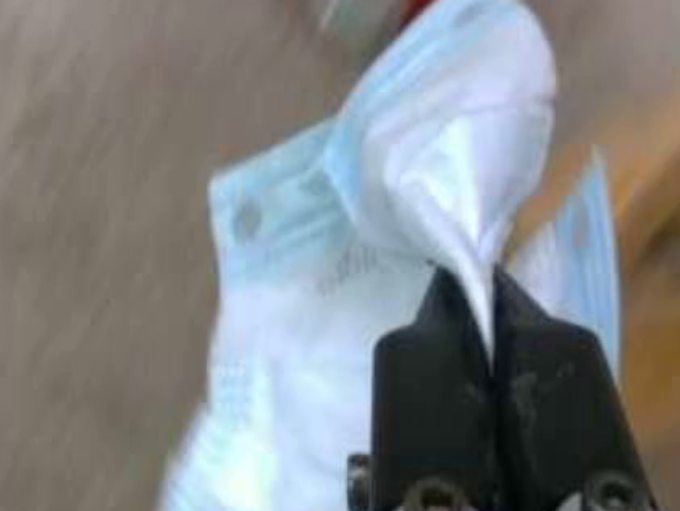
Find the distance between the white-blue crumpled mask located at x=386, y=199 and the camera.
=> 148mm
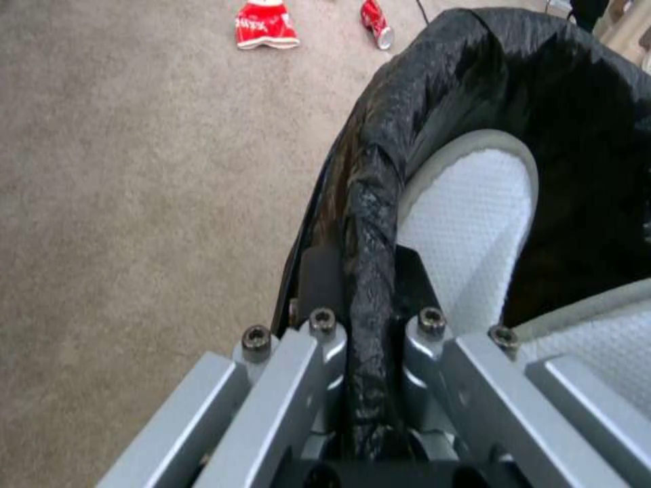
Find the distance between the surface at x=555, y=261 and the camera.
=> 215mm
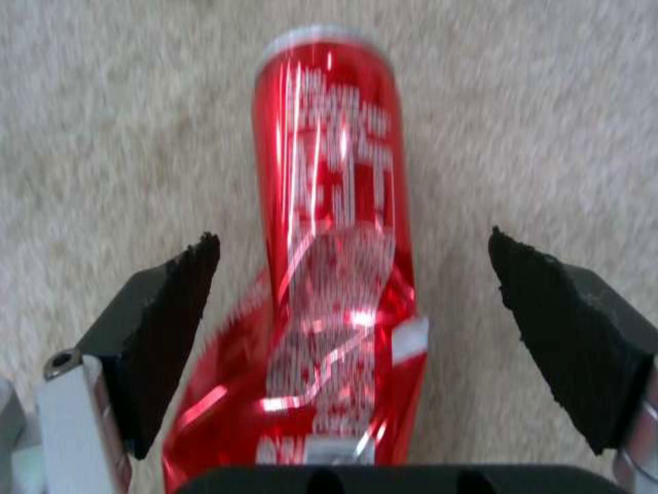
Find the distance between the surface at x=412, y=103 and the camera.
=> 160mm
